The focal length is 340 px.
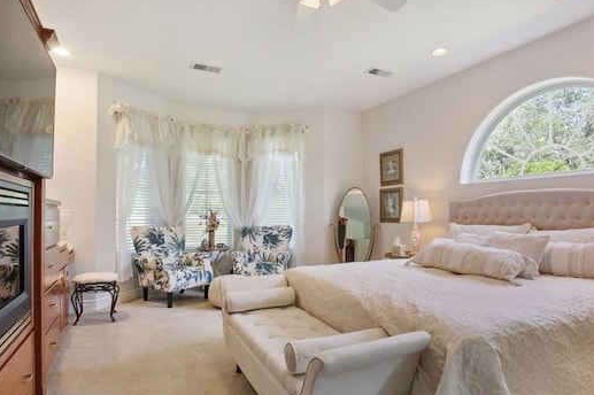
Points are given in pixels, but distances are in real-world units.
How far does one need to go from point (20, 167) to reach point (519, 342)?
2349mm

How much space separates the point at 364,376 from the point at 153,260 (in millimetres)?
3377

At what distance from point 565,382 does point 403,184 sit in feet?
11.1

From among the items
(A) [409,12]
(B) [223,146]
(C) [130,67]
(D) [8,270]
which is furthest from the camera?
(B) [223,146]

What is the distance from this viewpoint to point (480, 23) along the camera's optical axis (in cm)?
294

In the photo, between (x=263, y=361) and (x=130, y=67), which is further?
(x=130, y=67)

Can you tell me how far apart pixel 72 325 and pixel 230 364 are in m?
1.92

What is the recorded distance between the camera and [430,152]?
4.32 m

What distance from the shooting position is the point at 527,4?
2.66 meters

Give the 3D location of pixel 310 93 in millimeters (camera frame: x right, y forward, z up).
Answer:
(193, 4744, 1410)

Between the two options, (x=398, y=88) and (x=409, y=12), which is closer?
(x=409, y=12)

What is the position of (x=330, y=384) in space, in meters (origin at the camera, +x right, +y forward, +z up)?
(0.13, 1.32, -0.74)

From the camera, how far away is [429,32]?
3106 mm

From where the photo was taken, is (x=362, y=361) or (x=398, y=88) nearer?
(x=362, y=361)

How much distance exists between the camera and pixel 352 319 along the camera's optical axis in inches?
76.7

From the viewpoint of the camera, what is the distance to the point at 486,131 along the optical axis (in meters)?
3.78

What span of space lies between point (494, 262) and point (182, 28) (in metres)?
3.12

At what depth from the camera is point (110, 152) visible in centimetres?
421

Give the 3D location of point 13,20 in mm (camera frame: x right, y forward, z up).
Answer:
(-1180, 1495, 736)

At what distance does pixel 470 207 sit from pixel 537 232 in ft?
2.79

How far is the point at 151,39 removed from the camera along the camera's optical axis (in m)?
3.26

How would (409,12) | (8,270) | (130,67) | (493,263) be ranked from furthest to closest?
(130,67)
(409,12)
(493,263)
(8,270)

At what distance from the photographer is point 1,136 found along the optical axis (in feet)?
4.33
